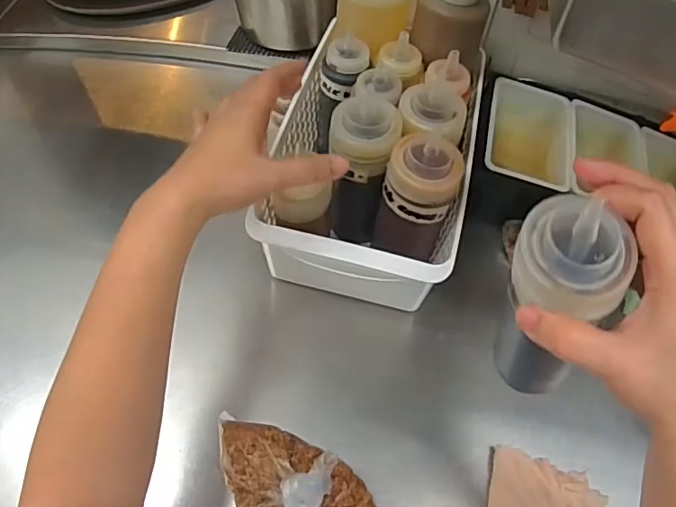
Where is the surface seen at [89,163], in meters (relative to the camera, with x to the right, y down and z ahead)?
(-0.321, -0.123, 0.665)

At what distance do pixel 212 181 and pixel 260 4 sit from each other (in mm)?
402

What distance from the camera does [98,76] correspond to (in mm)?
698

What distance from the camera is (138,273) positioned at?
298 mm

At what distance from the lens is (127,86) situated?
2.262ft

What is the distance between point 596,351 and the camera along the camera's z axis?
0.749 ft

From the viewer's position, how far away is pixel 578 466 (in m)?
0.471

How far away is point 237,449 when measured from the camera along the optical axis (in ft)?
1.403

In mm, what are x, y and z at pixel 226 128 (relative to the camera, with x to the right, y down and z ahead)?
(-70, -79, 340)

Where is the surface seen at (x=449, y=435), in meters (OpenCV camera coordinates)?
(0.111, 0.179, 0.520)

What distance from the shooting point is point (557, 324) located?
0.769ft

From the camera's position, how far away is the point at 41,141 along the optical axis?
0.684 metres

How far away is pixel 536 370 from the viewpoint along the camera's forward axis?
13.94 inches
